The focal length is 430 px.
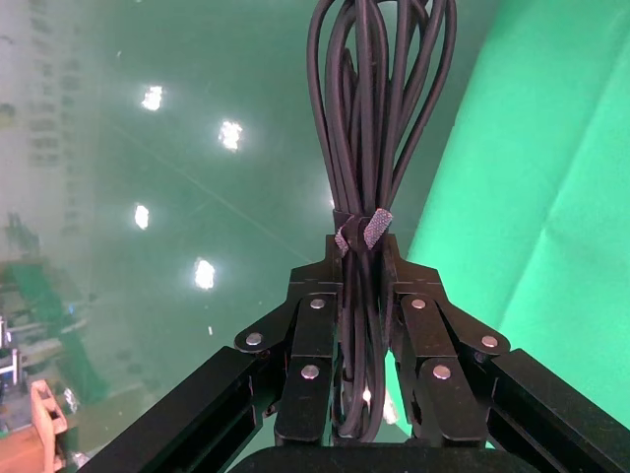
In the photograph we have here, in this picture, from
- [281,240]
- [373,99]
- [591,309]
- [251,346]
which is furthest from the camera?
[281,240]

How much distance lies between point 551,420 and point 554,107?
0.338 metres

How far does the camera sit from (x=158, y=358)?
97.6 cm

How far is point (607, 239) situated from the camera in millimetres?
337

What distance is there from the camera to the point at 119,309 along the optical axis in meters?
1.084

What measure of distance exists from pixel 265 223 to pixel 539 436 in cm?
55.6

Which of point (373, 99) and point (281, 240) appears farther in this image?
point (281, 240)

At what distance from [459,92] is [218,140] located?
0.394 m

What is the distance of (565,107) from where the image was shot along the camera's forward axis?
0.342 metres

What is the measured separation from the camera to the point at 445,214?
1.415 feet

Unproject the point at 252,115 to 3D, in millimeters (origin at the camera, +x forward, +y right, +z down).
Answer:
(606, -87, -169)

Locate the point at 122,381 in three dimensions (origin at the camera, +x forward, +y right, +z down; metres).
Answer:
(1.165, -0.514, 0.390)

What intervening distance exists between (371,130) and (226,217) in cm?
57.2

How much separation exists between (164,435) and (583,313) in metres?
0.382

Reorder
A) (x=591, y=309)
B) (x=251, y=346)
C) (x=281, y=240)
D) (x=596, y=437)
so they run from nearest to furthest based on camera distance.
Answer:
(x=596, y=437) → (x=251, y=346) → (x=591, y=309) → (x=281, y=240)

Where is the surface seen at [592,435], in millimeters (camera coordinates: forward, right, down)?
(78, 53, 38)

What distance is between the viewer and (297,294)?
0.129 m

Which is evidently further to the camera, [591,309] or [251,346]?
[591,309]

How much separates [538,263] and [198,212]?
1.810ft

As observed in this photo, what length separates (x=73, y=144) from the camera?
1102mm

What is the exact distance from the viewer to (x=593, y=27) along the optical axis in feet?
1.051

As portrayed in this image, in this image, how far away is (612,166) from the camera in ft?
1.069

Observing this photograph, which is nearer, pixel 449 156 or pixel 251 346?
pixel 251 346
